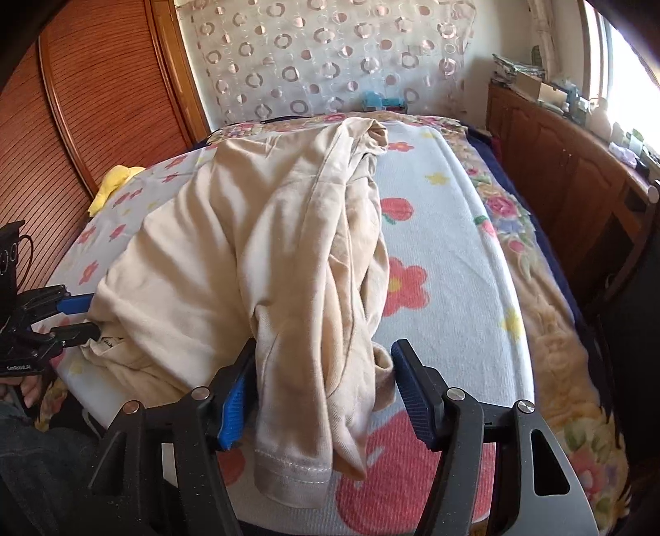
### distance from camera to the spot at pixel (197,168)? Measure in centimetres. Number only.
35.9

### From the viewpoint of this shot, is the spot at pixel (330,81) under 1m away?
No.

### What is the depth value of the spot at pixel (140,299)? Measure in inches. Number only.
5.9

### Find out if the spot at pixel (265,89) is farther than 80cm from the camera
Yes.

